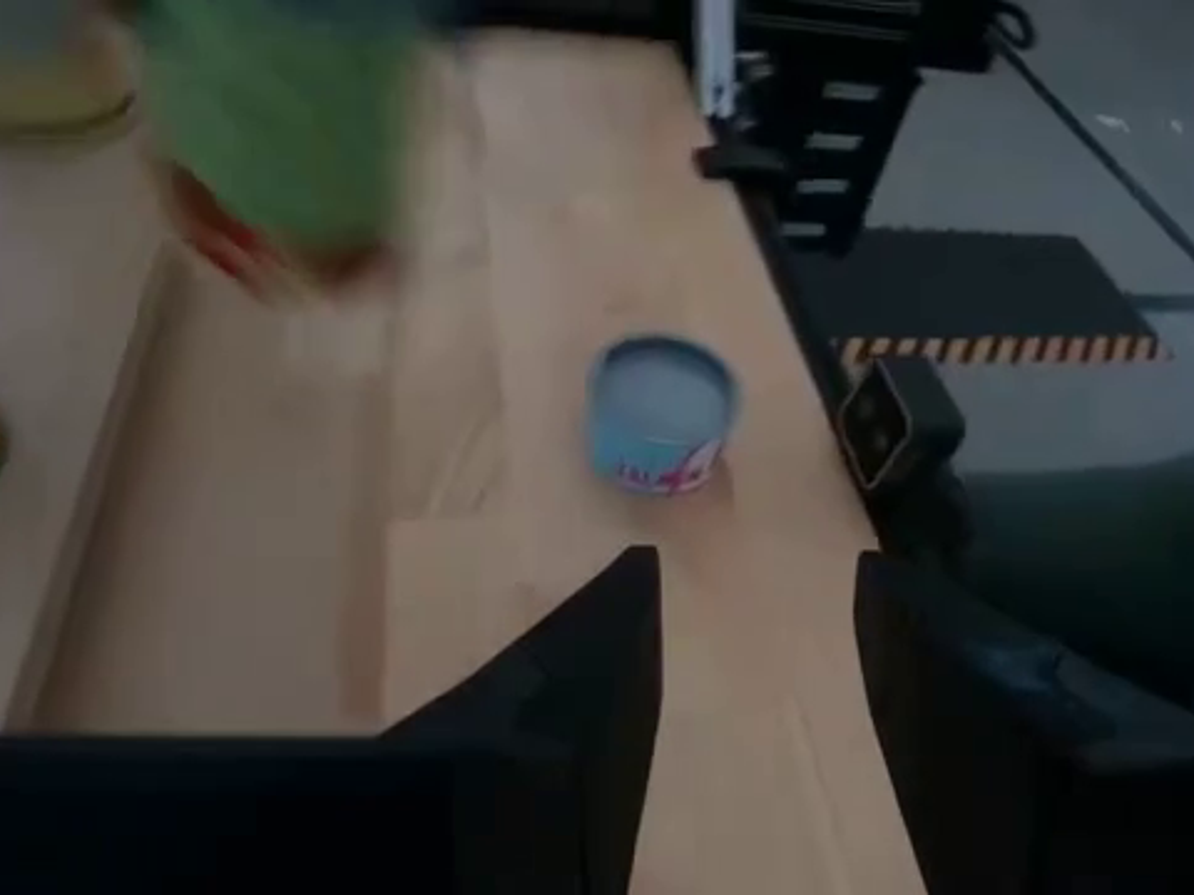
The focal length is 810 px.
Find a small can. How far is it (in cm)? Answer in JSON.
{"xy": [662, 386], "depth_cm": 34.3}
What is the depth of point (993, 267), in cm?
220.8
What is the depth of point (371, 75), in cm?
18.2
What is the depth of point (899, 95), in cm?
70.6
